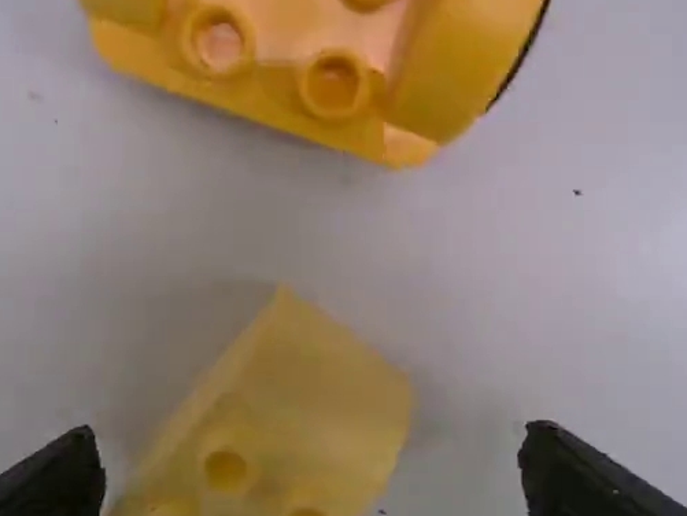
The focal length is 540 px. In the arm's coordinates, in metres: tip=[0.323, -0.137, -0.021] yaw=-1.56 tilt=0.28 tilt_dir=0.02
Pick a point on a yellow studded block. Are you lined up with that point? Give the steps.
Yellow studded block: pixel (364, 40)
Spot straight below the gripper: (313, 453)
Error right in the picture ~ 0.007 m
Error up in the picture ~ 0.067 m
Picture right, in the arm's axes = (cos(yaw), sin(yaw)) = (cos(-1.56), sin(-1.56)) = (0.011, -1.000)
Picture up, in the arm's axes = (-sin(yaw), cos(yaw)) = (1.000, 0.011)
Move = error right * picture right + error up * picture up = 0.007 * (0.011, -1.000) + 0.067 * (1.000, 0.011) = (0.067, -0.006) m
New position = tip + move = (0.323, -0.137) + (0.067, -0.006) = (0.390, -0.143) m
Length of the move = sqrt(0.067**2 + (-0.006)**2) = 0.067 m
Lined up (within 0.02 m)? 0.067 >= 0.02, so no
